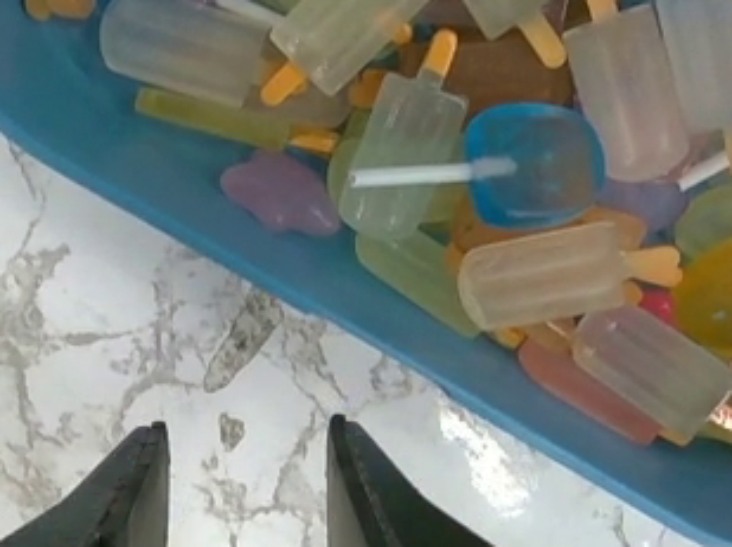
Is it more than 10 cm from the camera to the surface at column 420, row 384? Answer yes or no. yes
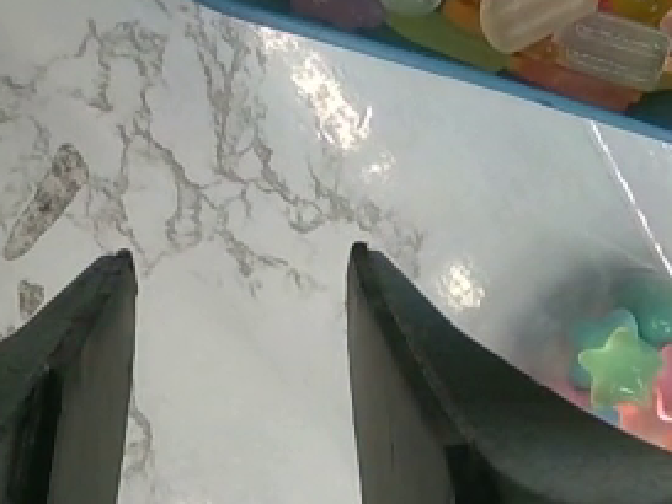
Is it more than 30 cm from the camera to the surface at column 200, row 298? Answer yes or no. no
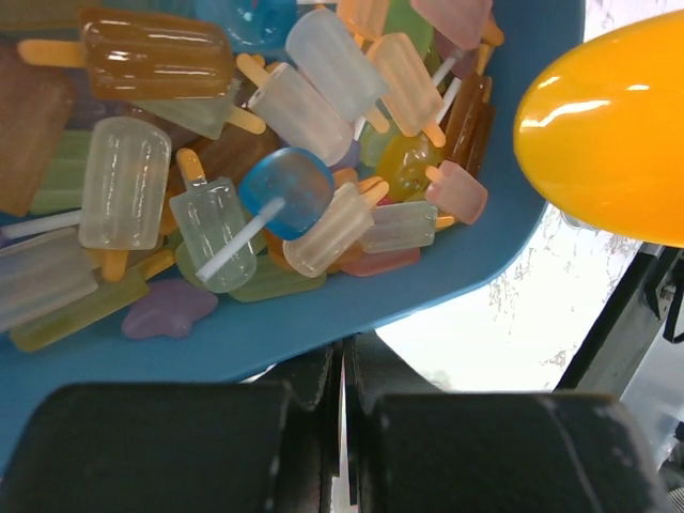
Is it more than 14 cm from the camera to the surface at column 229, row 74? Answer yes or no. no
